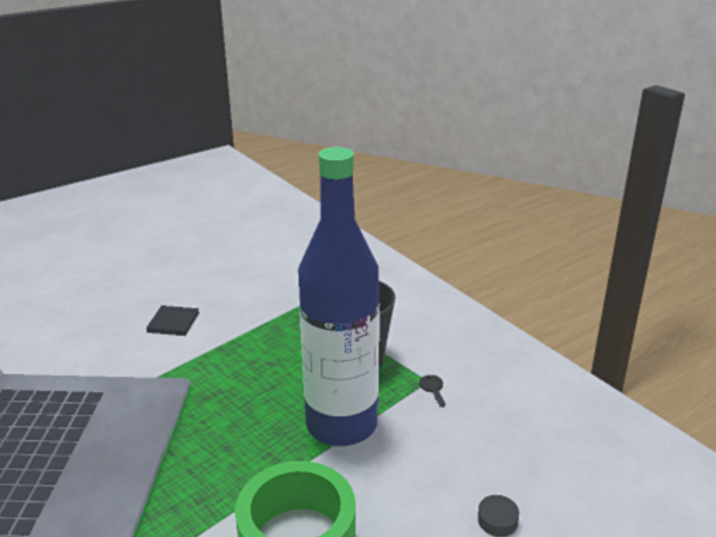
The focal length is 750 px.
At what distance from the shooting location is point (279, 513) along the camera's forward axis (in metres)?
0.693

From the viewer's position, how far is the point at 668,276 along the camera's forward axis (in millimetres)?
2764

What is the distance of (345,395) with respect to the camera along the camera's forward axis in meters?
0.732

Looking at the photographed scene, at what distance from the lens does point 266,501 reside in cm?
67.3

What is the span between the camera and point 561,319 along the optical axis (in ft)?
8.296

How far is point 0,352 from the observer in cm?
90.4

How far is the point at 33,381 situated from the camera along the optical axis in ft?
2.748

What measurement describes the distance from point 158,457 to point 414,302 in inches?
15.42

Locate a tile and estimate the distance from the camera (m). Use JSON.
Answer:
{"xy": [172, 321], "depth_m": 0.942}

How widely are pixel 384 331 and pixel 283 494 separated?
0.224m

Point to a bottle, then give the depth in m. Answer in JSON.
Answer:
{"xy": [339, 314], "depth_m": 0.683}

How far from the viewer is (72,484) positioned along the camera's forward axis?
0.710m

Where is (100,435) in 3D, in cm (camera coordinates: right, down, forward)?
(-25.8, 16.7, 76.5)

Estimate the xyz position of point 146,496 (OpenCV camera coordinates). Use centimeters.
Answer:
(-19.3, 20.9, 69.8)
